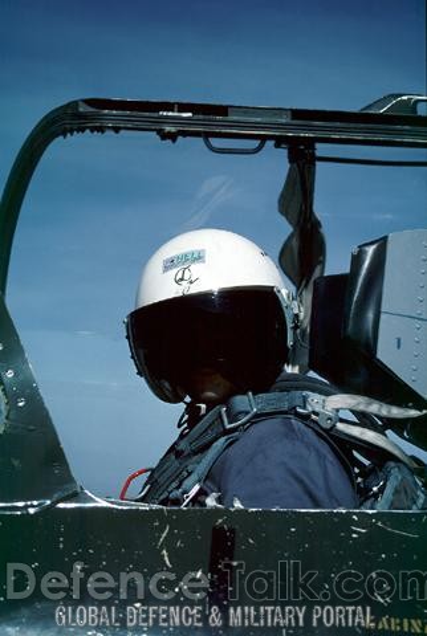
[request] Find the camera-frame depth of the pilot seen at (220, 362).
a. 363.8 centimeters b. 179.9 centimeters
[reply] b
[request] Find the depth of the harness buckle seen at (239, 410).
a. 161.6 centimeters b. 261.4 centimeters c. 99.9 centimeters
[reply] a
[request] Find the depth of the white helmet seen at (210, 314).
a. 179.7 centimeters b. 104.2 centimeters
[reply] a
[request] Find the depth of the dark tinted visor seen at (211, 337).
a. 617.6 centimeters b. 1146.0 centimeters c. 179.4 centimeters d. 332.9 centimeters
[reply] c
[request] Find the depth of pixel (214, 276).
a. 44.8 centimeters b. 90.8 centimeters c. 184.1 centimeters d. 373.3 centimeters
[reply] c
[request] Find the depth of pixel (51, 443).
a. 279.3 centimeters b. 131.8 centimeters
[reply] b
